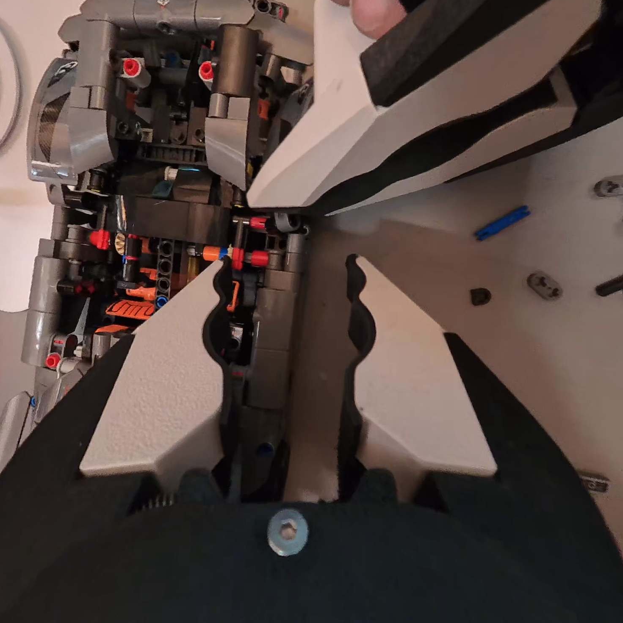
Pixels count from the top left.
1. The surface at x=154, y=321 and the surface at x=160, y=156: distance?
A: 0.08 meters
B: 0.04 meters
A
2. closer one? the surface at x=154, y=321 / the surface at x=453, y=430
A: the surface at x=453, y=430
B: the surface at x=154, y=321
A
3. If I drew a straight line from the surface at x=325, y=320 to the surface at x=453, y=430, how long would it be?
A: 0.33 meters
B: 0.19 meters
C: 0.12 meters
C
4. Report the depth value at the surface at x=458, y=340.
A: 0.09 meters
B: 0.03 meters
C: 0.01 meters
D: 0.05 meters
A
